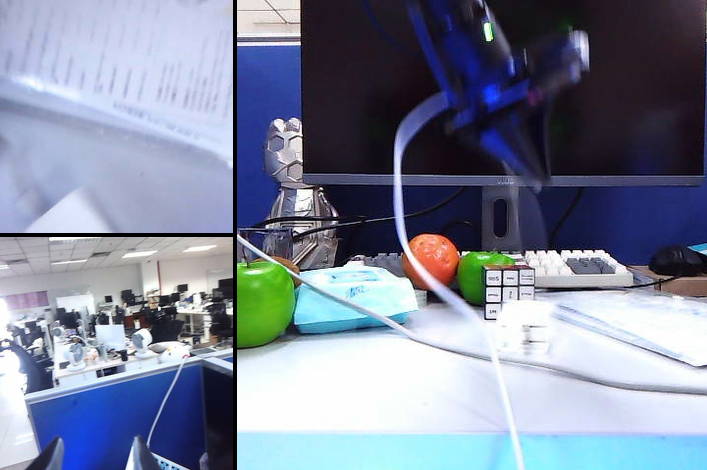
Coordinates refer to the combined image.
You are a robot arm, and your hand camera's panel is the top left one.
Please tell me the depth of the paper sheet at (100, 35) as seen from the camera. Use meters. 0.254 m
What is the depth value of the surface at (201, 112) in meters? 0.251 m
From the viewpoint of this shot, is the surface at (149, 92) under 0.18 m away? No
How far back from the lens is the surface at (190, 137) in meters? 0.250 m
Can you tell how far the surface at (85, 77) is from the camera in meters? 0.251 m
